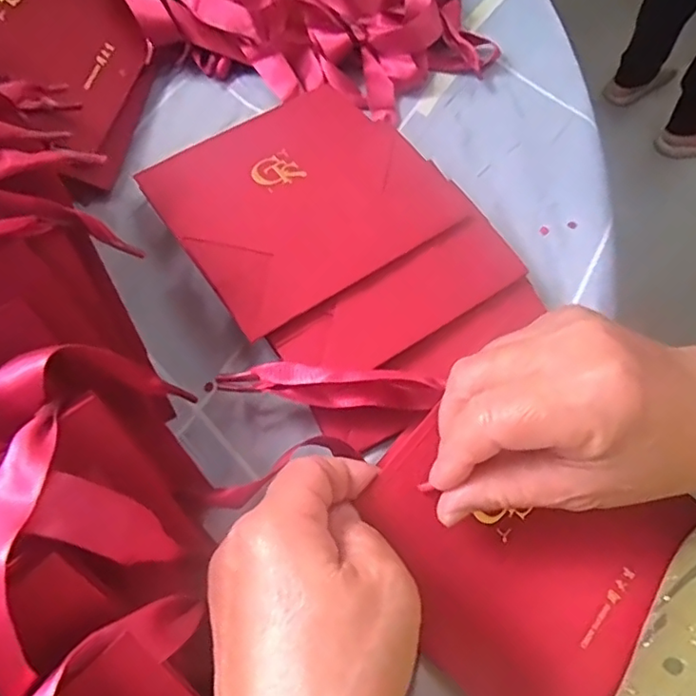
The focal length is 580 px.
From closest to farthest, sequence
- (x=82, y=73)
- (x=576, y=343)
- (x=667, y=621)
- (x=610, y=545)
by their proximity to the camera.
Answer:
(x=576, y=343) < (x=667, y=621) < (x=610, y=545) < (x=82, y=73)

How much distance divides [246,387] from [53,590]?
123 mm

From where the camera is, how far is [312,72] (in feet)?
1.312

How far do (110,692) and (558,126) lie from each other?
39.8cm

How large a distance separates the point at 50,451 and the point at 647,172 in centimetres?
180.1

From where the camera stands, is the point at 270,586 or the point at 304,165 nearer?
the point at 270,586

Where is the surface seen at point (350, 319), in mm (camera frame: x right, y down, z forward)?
(1, -14, 295)

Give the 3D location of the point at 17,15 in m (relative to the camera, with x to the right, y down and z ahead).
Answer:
(-0.197, -0.199, 0.347)

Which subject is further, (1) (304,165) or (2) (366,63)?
(2) (366,63)

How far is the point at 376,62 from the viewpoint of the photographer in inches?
15.55

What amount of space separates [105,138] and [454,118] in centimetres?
22.6

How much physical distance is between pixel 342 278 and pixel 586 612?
192 millimetres

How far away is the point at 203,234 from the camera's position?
0.304m

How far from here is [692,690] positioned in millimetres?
207

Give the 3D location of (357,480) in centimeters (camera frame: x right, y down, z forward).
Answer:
(0.4, 5.5, 23.9)

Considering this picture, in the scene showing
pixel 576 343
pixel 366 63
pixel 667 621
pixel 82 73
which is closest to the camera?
pixel 576 343

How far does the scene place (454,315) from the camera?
0.303 meters

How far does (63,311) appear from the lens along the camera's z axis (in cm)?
22.6

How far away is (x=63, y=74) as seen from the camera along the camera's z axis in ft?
1.161

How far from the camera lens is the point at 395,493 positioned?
0.247 metres

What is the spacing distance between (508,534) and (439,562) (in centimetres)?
3.5

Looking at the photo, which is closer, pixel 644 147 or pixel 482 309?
pixel 482 309

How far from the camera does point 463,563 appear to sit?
253 millimetres
